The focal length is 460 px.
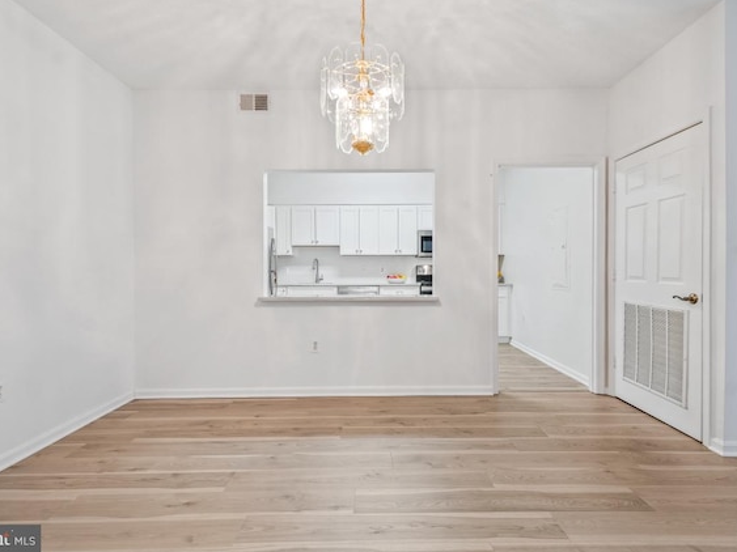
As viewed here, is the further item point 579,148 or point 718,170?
point 579,148

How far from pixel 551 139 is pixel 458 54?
1.29 m

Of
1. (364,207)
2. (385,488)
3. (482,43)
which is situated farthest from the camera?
(364,207)

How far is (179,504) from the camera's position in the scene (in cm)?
232

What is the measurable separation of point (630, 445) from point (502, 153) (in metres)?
2.62

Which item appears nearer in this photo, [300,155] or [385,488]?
[385,488]

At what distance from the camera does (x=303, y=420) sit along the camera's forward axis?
3.62m

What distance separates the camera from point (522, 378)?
16.4 feet

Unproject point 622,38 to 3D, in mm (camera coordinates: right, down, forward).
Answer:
(1871, -1751, 3407)

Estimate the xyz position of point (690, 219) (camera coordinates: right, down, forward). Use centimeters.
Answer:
(222, -39, 319)

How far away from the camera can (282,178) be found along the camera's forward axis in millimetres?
7531

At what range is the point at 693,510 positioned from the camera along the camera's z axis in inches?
88.4

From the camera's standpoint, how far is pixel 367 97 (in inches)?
102

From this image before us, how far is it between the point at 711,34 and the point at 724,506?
285 centimetres

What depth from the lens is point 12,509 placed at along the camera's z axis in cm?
226

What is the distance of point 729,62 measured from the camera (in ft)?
9.49

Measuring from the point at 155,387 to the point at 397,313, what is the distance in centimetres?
236

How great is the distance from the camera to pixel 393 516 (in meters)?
2.20

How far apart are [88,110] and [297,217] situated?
157 inches

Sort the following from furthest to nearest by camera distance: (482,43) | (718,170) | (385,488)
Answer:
(482,43) > (718,170) > (385,488)

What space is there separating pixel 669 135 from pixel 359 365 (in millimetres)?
3135

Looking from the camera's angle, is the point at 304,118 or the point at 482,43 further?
the point at 304,118

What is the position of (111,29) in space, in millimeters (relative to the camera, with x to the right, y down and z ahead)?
(-1810, -1741, 3266)
